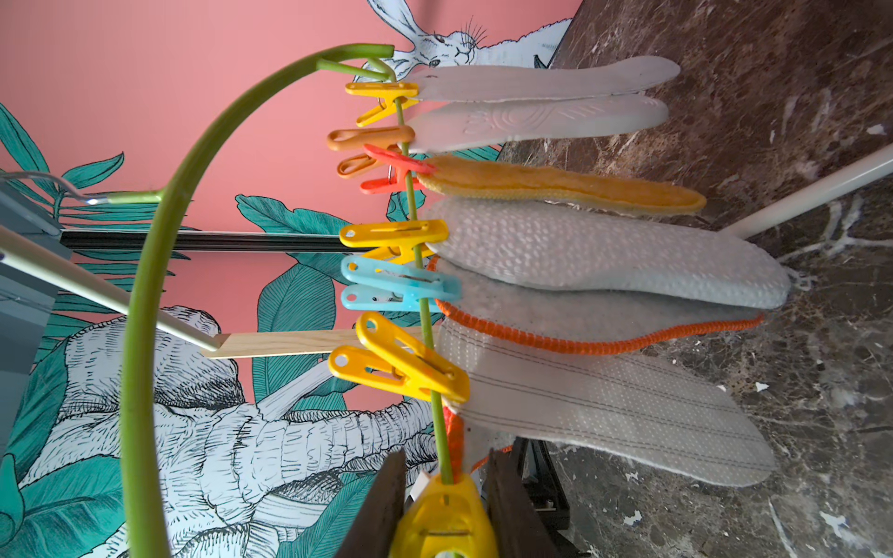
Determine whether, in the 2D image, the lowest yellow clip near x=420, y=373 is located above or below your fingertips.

Above

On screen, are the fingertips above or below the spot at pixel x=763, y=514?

Above

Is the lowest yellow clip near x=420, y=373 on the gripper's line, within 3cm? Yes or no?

Yes

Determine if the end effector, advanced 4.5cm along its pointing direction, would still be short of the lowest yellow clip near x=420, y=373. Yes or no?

No

